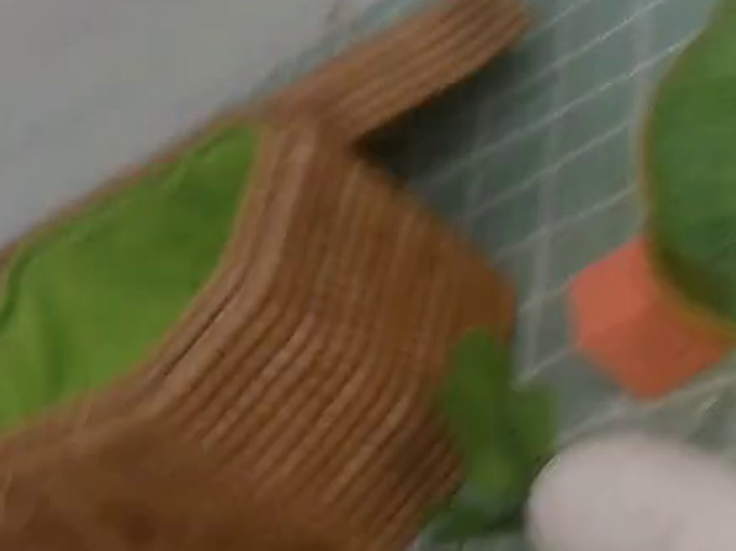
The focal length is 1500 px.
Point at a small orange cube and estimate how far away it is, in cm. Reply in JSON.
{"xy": [640, 336], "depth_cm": 48.9}
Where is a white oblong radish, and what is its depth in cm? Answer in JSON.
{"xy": [662, 531], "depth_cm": 38.7}
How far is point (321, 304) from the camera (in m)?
0.515
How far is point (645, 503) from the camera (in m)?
0.395
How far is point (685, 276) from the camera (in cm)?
47.8
